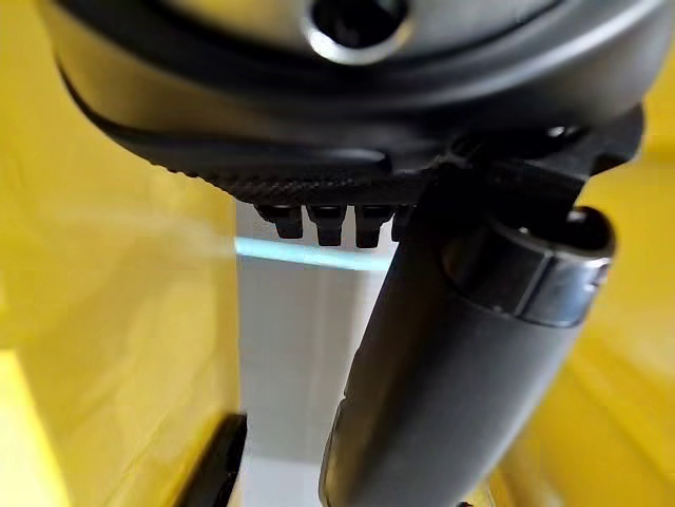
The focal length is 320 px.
### depth from camera for the spot at pixel <350, 417>
Tell me briefly.
Depth: 8.8 centimetres.

### depth from camera for the spot at pixel <528, 382>
Tell me briefly.
Depth: 6.4 centimetres.

### depth from camera for the spot at pixel <566, 287>
Tell me briefly.
Depth: 5.4 centimetres.

### depth from camera for the spot at pixel <347, 404>
Tell me briefly.
Depth: 9.1 centimetres.

### depth from camera for the spot at pixel <604, 158>
Tell me briefly.
Depth: 5.3 centimetres.

### depth from camera for the spot at pixel <352, 156>
Tell me briefly.
Depth: 6.0 centimetres.

### How far is the spot at pixel <604, 158> located from the spot at pixel <347, 404>? Tell me briefly.
roughly 8.1 centimetres

### Tell me how far into the scene the spot at pixel <487, 402> sits, measured from the camera. Tell me briefly.
6.6 centimetres.

